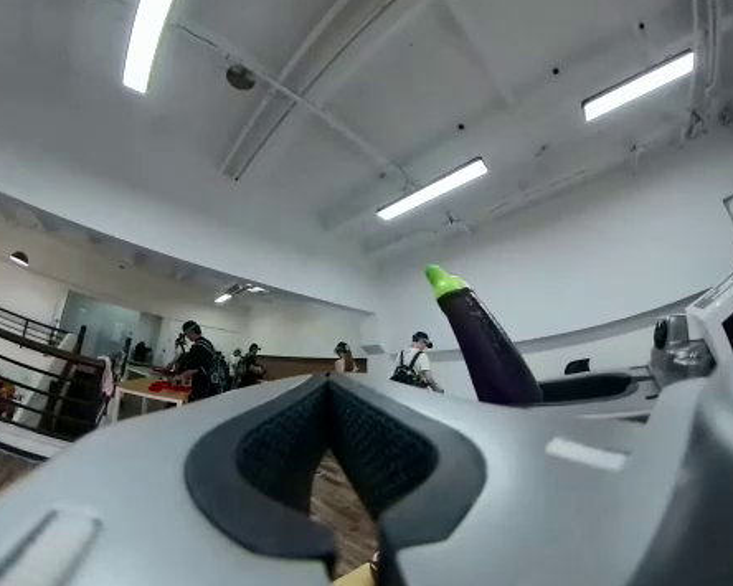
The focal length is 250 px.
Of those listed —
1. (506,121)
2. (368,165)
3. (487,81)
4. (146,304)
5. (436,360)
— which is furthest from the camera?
(146,304)

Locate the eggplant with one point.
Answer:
(486,345)

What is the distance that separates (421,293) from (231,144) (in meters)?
3.498

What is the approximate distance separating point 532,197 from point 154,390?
523.7cm

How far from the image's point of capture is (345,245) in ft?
13.826

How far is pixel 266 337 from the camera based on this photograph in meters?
6.342

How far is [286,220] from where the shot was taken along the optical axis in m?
3.369

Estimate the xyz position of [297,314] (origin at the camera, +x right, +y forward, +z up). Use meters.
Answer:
(-1.764, 6.345, -0.587)

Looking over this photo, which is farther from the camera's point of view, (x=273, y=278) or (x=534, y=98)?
(x=273, y=278)

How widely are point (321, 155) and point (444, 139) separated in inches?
58.42

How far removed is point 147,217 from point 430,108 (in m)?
3.199

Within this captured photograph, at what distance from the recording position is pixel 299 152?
8.602 ft

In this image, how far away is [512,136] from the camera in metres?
2.362

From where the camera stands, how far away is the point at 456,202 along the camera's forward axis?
3499 millimetres

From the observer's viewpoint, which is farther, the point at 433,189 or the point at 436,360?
the point at 436,360

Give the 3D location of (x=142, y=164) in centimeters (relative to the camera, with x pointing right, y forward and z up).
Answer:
(-250.3, 189.0, 139.0)

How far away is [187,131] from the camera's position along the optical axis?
212.3 cm

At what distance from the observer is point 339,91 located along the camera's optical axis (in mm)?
1919
